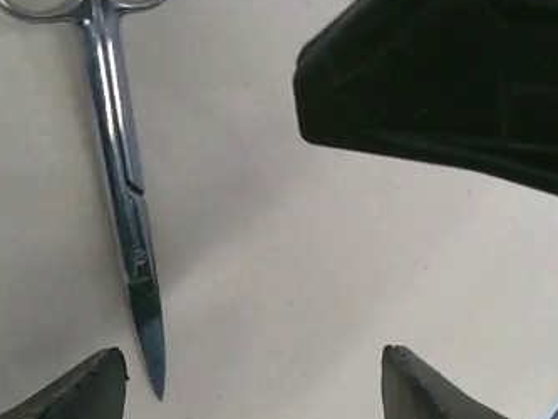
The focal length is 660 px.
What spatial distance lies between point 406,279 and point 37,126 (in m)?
0.147

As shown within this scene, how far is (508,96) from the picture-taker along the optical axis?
0.266 ft

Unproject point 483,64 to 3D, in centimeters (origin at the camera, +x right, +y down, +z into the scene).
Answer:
(2.5, -1.8, 8.1)

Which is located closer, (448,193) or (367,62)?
(367,62)

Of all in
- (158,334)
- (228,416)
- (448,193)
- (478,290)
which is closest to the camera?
(158,334)

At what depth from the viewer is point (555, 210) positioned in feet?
0.996

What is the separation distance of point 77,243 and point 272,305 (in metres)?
0.069

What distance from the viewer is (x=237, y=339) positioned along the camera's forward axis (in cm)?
20.5

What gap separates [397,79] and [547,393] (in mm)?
294

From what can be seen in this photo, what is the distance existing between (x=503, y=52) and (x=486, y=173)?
1.6 centimetres

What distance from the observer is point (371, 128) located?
93 mm

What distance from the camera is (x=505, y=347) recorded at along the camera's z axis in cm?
29.8

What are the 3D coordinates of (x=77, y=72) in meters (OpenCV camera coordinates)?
(-0.049, -0.034, 0.164)

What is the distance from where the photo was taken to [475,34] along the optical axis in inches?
3.13

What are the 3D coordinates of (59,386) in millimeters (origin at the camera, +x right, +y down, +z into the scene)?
(-40, 32, 118)

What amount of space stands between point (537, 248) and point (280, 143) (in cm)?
15.9

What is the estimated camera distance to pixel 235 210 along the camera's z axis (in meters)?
0.198

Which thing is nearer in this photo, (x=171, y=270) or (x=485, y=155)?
(x=485, y=155)

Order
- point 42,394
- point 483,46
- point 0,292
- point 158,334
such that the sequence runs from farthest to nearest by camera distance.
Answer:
point 158,334
point 0,292
point 42,394
point 483,46

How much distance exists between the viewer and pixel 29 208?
0.530 feet

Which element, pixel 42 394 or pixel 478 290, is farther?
pixel 478 290

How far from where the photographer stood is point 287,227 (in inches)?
8.30
